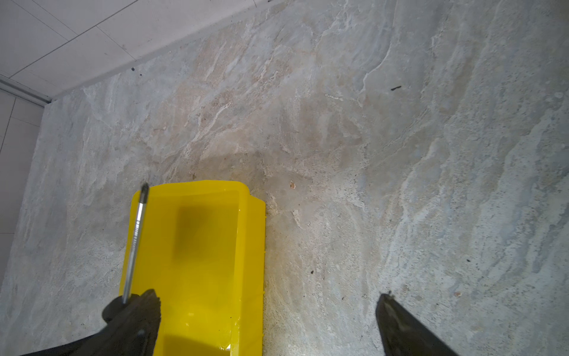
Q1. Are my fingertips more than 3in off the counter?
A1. yes

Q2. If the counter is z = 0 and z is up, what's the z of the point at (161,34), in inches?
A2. 0.7in

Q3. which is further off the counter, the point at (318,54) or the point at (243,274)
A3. the point at (243,274)

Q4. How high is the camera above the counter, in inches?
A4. 10.1in

